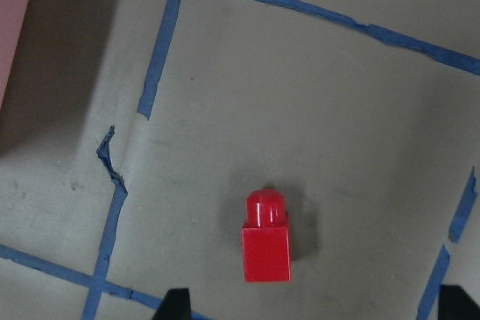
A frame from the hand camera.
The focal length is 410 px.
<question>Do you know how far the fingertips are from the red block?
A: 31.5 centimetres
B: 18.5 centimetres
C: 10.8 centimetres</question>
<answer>C</answer>
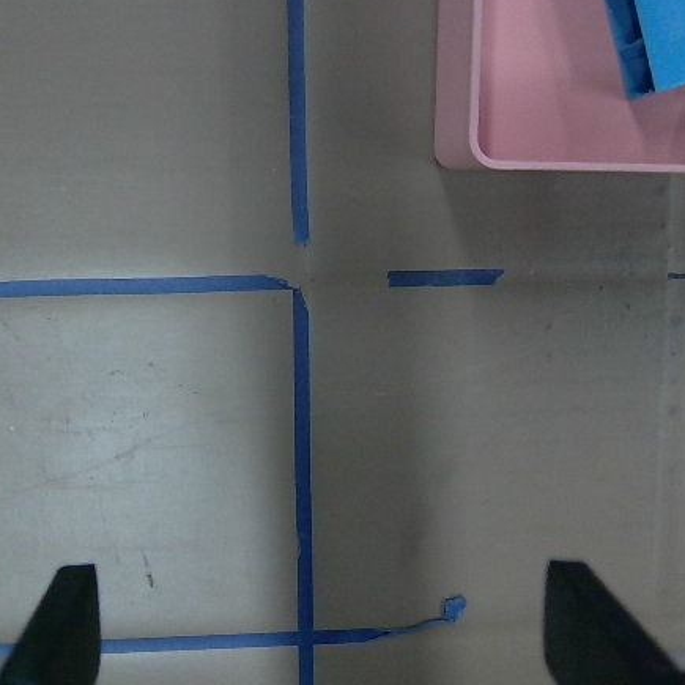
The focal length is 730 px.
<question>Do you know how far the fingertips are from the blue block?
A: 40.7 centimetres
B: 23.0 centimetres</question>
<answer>A</answer>
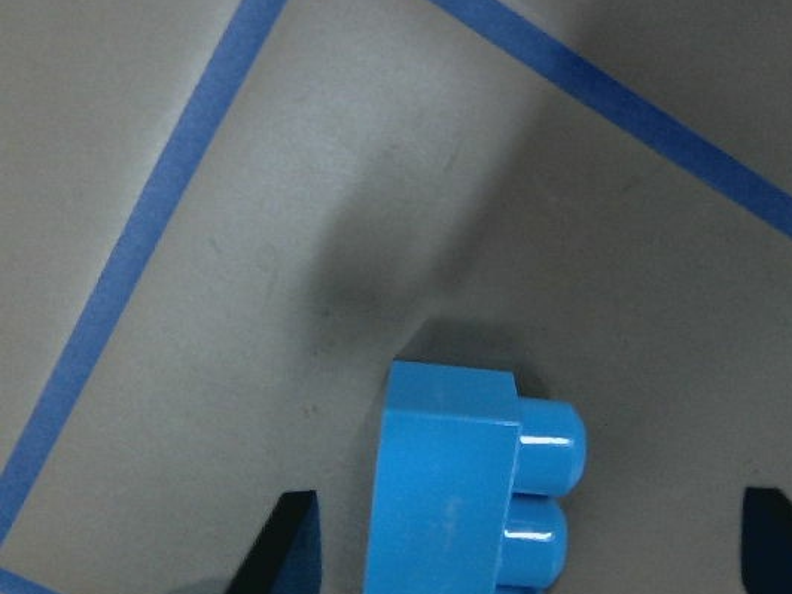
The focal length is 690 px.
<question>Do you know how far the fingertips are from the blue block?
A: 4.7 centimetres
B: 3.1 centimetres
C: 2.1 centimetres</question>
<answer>C</answer>
